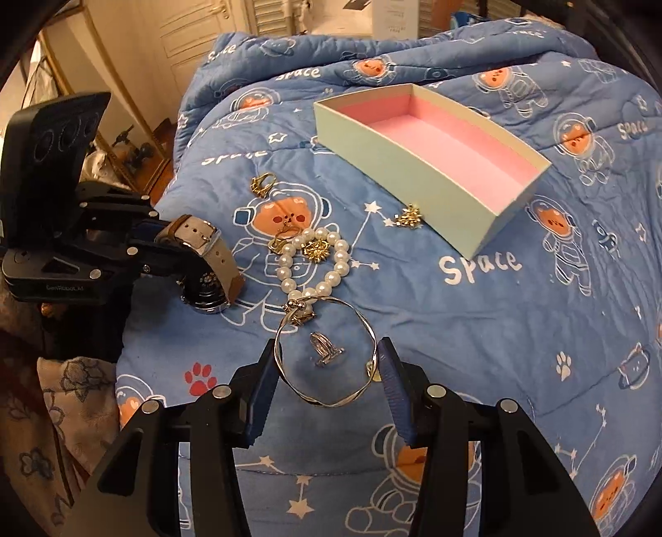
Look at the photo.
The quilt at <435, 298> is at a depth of 0.15 metres.
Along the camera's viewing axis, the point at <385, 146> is 0.17 metres out.
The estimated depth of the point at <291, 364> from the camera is 0.14 metres.
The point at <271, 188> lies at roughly 0.21 metres from the camera.
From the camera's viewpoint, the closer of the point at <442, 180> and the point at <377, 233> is the point at <442, 180>.
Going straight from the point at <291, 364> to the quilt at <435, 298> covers 0.10 metres.
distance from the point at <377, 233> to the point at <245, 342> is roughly 0.12 metres
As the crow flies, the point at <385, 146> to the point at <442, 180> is 0.05 metres.
